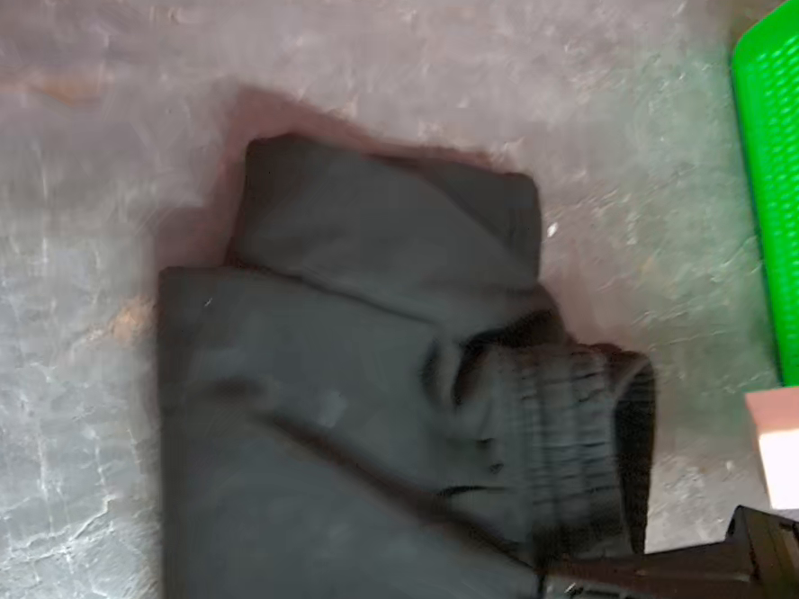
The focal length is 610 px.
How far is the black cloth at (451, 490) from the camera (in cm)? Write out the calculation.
Actual span ≈ 22.7 cm
Edges: (165, 498), (646, 485)
Span in the image = √((646 - 165)² + (498 - 485)²) = 481 px
Distance from the camera = focal length · actual span / span in the image = 610 · 22.7 / 481 = 28.8 cm
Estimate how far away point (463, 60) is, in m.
0.384
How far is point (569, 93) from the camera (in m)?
0.428
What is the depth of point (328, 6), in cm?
34.0
